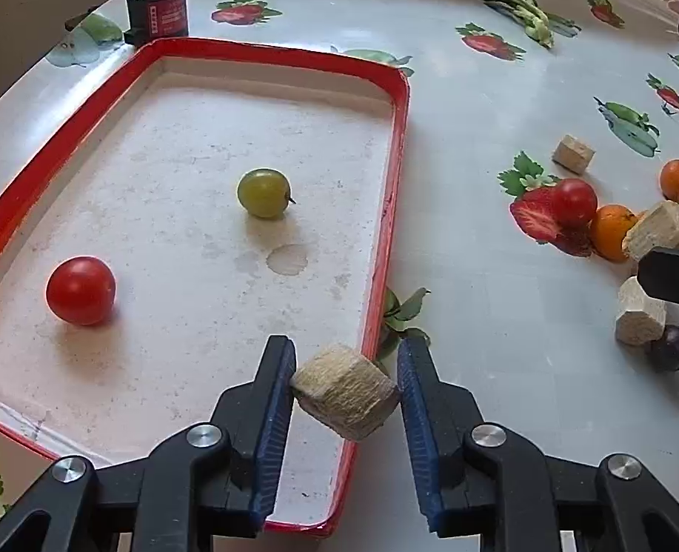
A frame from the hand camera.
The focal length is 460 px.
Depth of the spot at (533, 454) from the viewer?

From the lens, the spot at (533, 454) is about 2.8 in away.

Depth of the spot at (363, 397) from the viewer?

From the lens, the spot at (363, 397) is about 4.3 in away.

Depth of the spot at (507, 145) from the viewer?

From the lens, the spot at (507, 145) is about 12.2 in away.

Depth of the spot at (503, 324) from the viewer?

From the lens, the spot at (503, 324) is about 8.6 in away.

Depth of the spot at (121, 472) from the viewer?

From the lens, the spot at (121, 472) is about 2.9 in away.

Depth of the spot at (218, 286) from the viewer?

From the lens, the spot at (218, 286) is about 8.5 in away.

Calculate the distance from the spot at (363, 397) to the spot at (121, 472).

Taking depth into account, the spot at (363, 397) and the spot at (121, 472) are 2.4 in apart.

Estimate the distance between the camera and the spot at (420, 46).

Relative to the camera, the spot at (420, 46) sits at a depth of 15.6 in.

